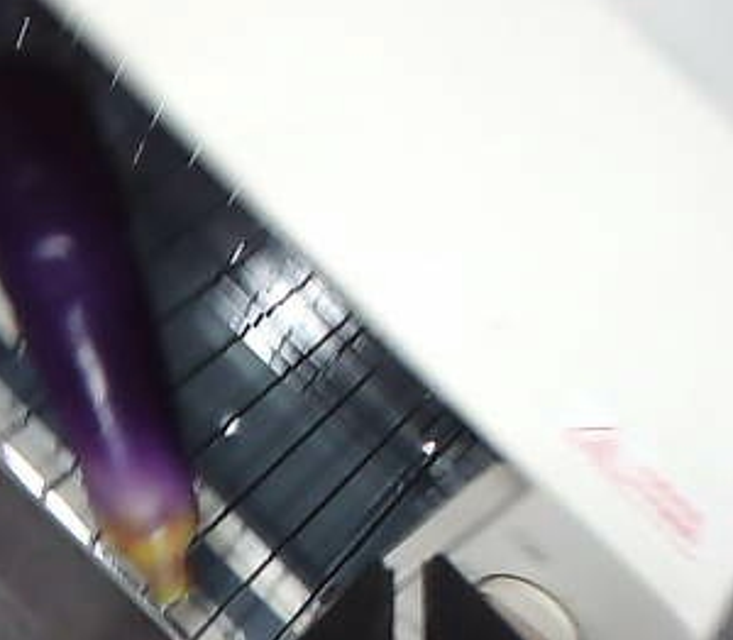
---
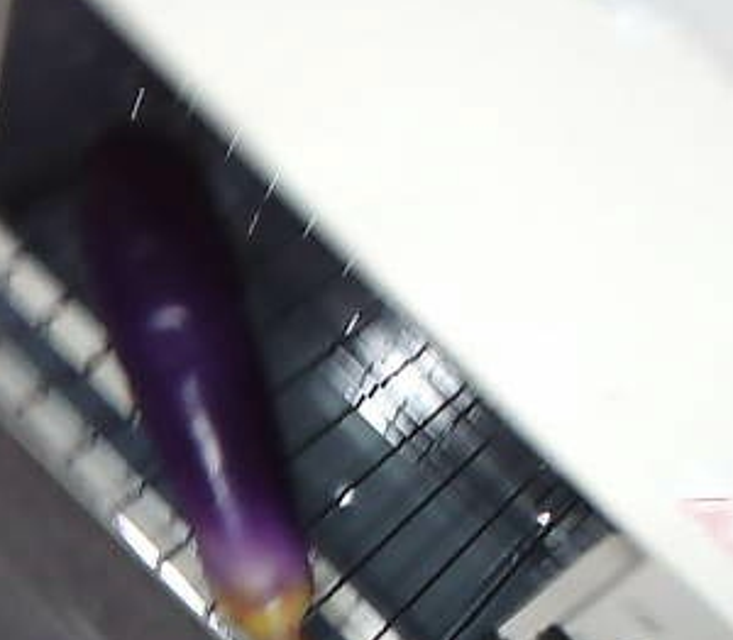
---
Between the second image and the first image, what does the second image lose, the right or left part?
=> right
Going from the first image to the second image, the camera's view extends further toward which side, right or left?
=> left
